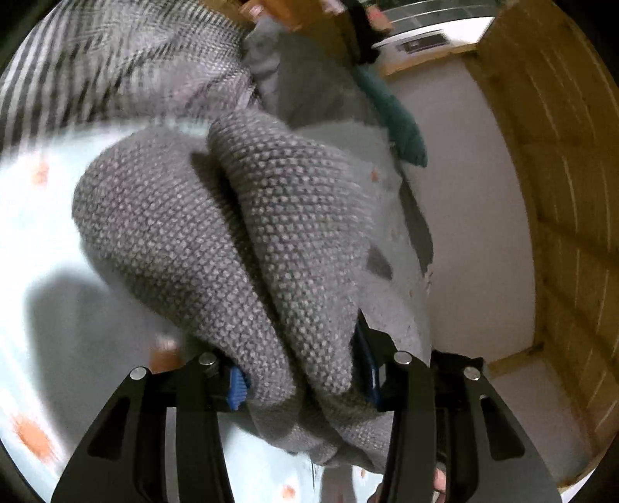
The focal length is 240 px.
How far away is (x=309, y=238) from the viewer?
7.7 centimetres

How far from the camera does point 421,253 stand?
892 millimetres

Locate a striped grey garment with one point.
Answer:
[108, 62]

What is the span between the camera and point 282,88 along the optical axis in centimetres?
33.2

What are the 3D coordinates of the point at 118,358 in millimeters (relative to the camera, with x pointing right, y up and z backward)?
(-117, -62, -104)

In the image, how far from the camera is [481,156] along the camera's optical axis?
0.86m

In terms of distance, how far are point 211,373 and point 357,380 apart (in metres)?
0.06

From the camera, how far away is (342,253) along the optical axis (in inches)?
3.30

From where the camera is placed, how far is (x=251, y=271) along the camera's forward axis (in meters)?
0.08

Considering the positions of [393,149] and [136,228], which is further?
[393,149]

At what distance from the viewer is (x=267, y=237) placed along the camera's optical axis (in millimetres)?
78

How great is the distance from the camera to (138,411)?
0.148ft

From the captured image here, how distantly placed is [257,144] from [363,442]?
0.14 meters

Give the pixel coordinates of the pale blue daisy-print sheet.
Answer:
(35, 217)

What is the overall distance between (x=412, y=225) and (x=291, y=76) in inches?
28.14

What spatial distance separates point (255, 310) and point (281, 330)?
12 millimetres

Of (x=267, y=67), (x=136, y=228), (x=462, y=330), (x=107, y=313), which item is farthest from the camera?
(x=462, y=330)

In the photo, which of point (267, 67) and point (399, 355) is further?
point (267, 67)

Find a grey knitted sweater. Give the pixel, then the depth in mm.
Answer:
(248, 240), 84 mm

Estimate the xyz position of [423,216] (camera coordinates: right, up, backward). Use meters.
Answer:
(0.565, 0.203, -1.046)
